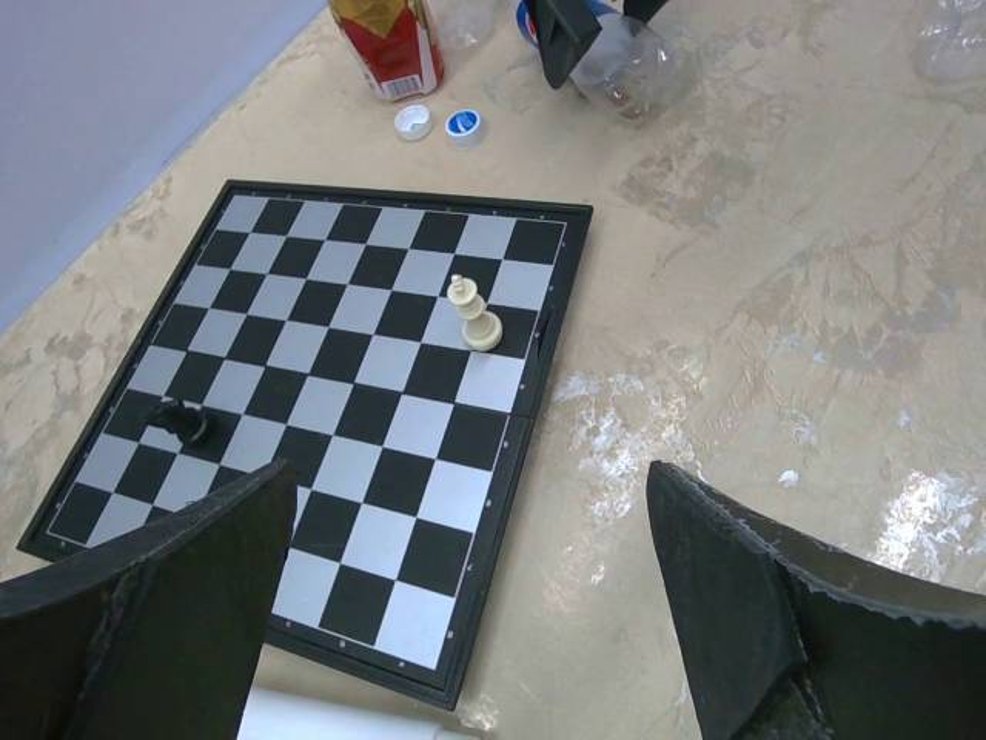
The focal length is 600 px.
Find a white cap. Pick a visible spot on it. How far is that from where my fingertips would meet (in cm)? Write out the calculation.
Where the fingertips would meet: at (469, 474), depth ≈ 14.8 cm
White cap: at (464, 127), depth ≈ 48.0 cm
Forward = object depth − fingertip depth = 48.0 − 14.8 = 33.2 cm
Right of the fingertips ≈ -2.3 cm
Down from the fingertips ≈ -22.3 cm
Total distance = √(forward² + right² + down²) = √(33.2² + (-2.3)² + (-22.3)²) = 40.1 cm
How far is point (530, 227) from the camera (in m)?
0.413
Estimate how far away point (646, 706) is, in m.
0.293
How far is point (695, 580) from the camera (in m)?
0.112
